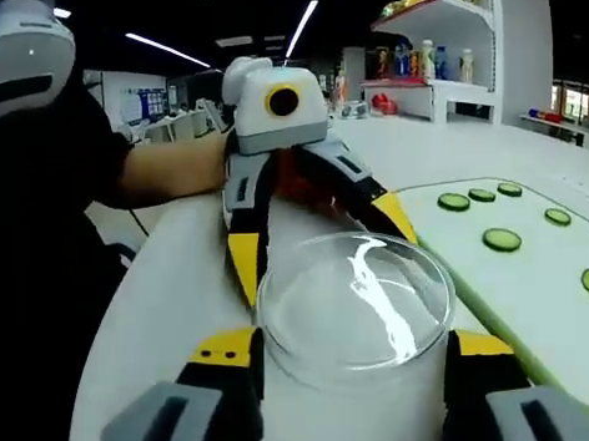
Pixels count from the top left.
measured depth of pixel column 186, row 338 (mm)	135
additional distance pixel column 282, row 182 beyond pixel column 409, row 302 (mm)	137
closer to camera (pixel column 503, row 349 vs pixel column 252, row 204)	pixel column 503, row 349
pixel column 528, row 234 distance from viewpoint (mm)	155
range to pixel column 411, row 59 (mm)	979
